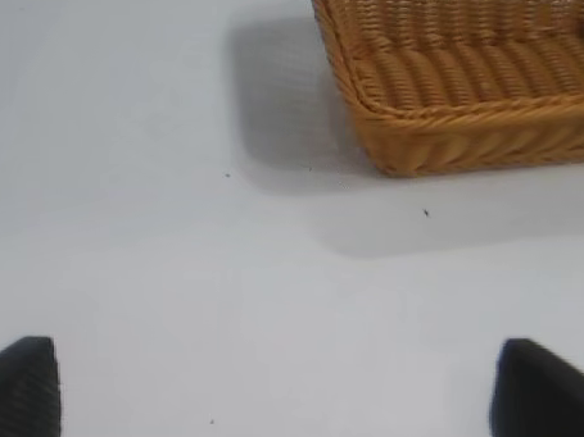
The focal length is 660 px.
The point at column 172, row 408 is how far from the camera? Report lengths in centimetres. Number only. 34.1
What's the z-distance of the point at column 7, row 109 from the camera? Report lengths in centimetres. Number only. 48.0
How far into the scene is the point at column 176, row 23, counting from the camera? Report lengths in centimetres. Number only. 54.4
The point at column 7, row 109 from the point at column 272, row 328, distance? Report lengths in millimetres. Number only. 264
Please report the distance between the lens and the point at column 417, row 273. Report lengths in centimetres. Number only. 39.3
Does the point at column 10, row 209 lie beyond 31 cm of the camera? yes
